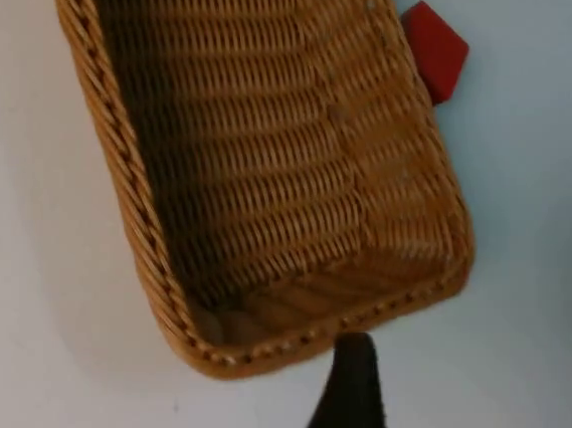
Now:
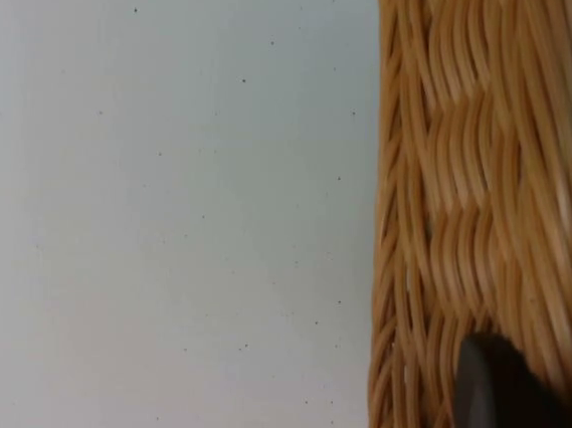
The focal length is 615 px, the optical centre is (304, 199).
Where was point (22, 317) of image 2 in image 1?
out of view
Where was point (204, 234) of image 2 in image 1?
out of view
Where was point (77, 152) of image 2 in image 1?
out of view
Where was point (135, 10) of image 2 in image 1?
out of view
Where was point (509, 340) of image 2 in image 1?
on the gripper
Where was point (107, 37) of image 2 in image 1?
out of view
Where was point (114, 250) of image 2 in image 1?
out of view
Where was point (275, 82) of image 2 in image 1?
out of view
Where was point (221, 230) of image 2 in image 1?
out of view
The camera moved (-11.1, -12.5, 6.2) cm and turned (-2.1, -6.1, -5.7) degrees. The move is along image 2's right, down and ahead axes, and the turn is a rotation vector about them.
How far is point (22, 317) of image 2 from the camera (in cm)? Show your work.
In image 1: out of view, so can't triangulate
Estimated depth ~ 21.3 cm
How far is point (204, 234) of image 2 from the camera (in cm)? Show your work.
In image 1: out of view, so can't triangulate
Estimated depth ~ 24.6 cm
